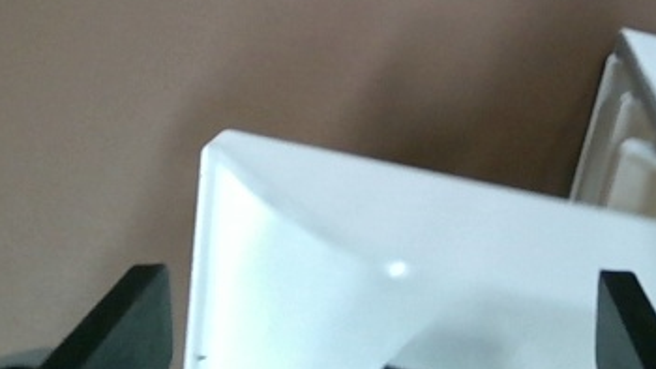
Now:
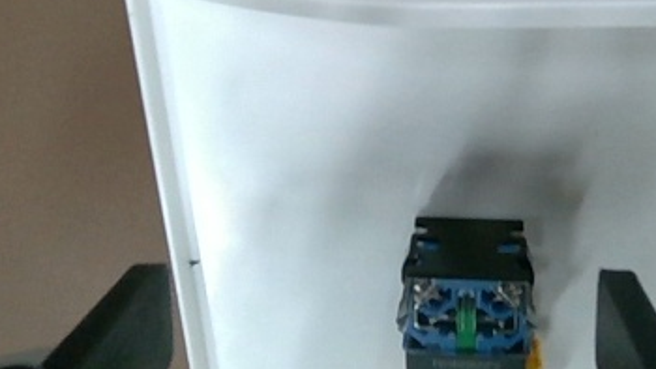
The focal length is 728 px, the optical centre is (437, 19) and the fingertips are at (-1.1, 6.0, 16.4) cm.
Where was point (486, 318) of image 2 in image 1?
out of view
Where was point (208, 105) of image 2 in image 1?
[241, 250]
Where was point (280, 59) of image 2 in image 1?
[305, 243]
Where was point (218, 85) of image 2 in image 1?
[254, 245]
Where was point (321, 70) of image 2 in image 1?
[333, 258]
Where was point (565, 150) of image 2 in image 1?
[506, 345]
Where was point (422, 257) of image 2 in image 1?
out of view
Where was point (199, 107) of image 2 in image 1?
[233, 249]
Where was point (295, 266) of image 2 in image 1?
out of view
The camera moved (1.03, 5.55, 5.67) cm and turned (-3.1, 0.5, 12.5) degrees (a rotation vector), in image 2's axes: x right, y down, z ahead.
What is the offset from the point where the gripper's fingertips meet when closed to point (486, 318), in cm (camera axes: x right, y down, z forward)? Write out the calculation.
Same point in image 1: out of view, so can't triangulate
Depth by eye ≈ 19.4 cm
Right of the camera = (x - centre x) · depth / focal length = (486 - 437) · 19.4 / 728 = 1.3 cm
Down from the camera = (y - centre y) · depth / focal length = (318 - 19) · 19.4 / 728 = 8.0 cm
Offset = (right, down, depth) - fingertips = (1.3, 8.0, 19.4) - (-1.1, 6.0, 16.4) = (2.4, 2.0, 3.0) cm
Between the fingers? no
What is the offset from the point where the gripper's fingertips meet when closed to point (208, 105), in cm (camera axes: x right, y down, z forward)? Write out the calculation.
Same point in image 1: (241, 250)
Lens distortion: small
With the camera's turn undone = (241, 250) rotated by (3.1, -0.5, -12.5) degrees = (287, 245)
Shift in y = 245 - 105 = 140 px
Pixels from centre = 245 - 19 = 226 px
Depth = (focal length · move down - pixels from centre · move ahead) / shift = (728 · 5.55 - 226 · 5.67) / 140 = (4040.4 - 1281.42) / 140 = 2758.98 / 140 = 19.7 cm
Right of the camera = (x - centre x) · depth / focal length = (208 - 437) · 19.7 / 728 = -6.2 cm
Down from the camera = (y - centre y) · depth / focal length = (105 - 19) · 19.7 / 728 = 2.3 cm
Offset = (right, down, depth) - fingertips = (-6.2, 2.3, 19.7) - (-1.1, 6.0, 16.4) = (-5.1, -3.7, 3.3) cm
Between the fingers? no
